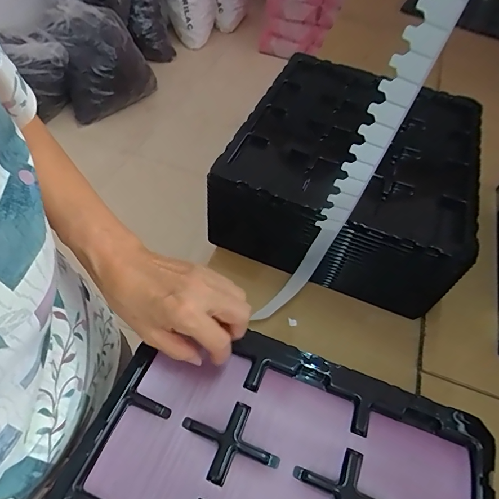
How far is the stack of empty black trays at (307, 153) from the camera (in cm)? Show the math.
Edges: (214, 161), (475, 261)
Physical size ≈ 44.6 cm
Apparent size = √((475 - 214)² + (261 - 161)²) = 280 px
Focal length ≈ 380 px
Depth = focal length × physical size / apparent size = 380 × 44.6 / 280 = 60.5 cm
